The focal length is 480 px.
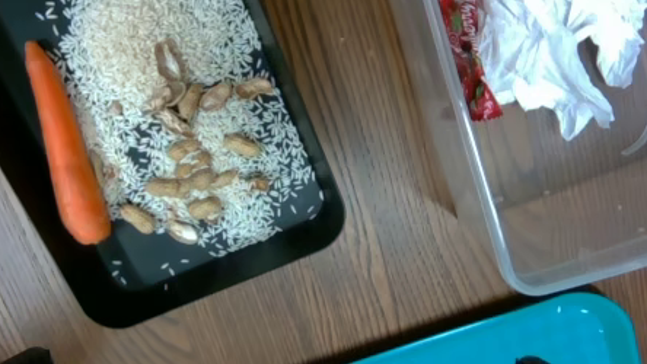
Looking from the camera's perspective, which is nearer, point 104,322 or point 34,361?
point 34,361

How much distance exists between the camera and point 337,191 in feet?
1.10

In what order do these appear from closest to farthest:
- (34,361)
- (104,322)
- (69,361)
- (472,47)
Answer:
(34,361)
(472,47)
(104,322)
(69,361)

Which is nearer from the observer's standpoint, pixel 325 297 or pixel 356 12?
pixel 356 12

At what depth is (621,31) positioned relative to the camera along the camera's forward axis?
31.5 cm

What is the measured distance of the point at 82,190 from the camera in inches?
11.68

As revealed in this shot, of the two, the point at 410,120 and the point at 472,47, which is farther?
the point at 410,120

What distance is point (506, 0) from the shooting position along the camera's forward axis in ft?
0.94

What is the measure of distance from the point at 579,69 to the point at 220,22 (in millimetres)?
226

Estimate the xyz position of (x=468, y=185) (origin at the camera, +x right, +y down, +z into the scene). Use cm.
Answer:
(9.8, 0.3, 33.2)

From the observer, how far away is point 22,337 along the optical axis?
13.23 inches

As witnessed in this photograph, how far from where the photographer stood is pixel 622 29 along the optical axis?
0.31 metres

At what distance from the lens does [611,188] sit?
36.5cm

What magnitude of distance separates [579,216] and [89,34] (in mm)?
367

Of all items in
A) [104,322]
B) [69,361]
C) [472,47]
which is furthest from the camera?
[69,361]

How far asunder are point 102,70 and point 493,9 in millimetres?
243

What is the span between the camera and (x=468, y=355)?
0.38m

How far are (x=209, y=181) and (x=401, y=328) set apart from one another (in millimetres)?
187

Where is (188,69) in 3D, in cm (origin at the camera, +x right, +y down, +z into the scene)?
(-8.8, -7.4, 30.7)

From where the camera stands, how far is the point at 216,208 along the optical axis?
0.33m

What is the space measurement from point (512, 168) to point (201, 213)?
22.4 cm

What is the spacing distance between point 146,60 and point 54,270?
0.17 meters

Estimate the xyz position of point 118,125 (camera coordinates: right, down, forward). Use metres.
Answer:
(-0.137, -0.037, 0.308)
